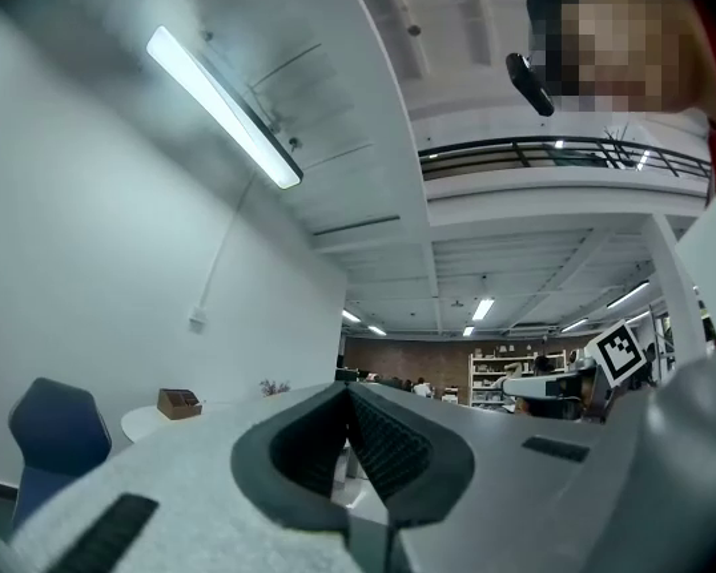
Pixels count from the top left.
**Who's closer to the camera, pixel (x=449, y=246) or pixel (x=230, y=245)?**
pixel (x=230, y=245)

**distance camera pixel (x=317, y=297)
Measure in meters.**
2.41 meters

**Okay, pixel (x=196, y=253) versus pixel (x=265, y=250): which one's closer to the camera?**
pixel (x=196, y=253)

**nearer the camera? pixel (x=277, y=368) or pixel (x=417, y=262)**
pixel (x=277, y=368)

